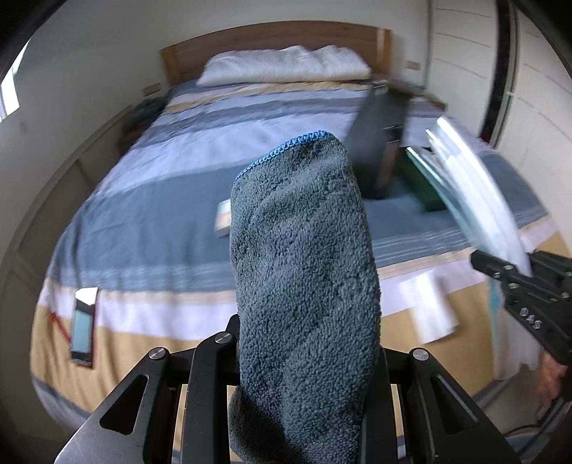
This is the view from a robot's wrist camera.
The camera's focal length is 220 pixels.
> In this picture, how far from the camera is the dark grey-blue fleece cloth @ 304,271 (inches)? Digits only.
3.0
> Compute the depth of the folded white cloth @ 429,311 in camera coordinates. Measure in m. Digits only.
0.257
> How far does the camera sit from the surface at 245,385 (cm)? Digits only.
6.6
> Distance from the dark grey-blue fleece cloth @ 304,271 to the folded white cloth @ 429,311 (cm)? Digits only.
28.5
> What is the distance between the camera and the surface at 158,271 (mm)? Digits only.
342
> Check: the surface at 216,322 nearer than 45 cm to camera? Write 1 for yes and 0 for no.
1
